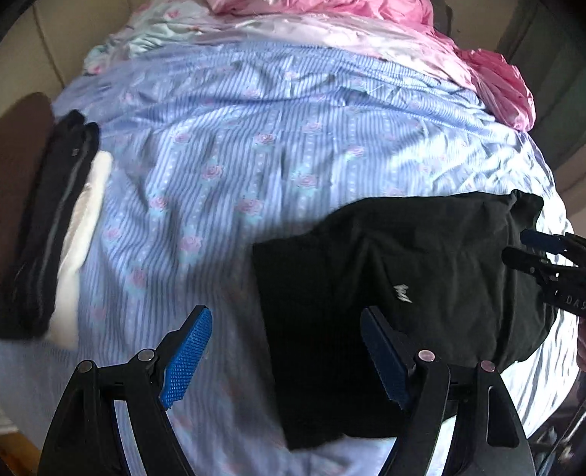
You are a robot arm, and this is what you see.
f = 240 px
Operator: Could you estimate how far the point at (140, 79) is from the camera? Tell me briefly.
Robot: Depth: 26.1 centimeters.
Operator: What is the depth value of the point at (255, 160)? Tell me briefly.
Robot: 24.3 centimeters, roughly.
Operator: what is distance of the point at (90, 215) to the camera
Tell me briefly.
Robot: Roughly 19.5 centimeters from the viewpoint.
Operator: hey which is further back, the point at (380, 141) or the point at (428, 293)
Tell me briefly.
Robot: The point at (380, 141), I'd say.
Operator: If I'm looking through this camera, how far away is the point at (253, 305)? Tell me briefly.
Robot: Maybe 19.0 centimeters.
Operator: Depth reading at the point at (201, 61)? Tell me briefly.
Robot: Roughly 28.6 centimeters from the viewpoint.
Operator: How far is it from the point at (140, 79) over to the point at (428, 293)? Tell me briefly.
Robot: Close to 50.1 centimeters.
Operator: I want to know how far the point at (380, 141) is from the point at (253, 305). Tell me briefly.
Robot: roughly 24.6 centimeters
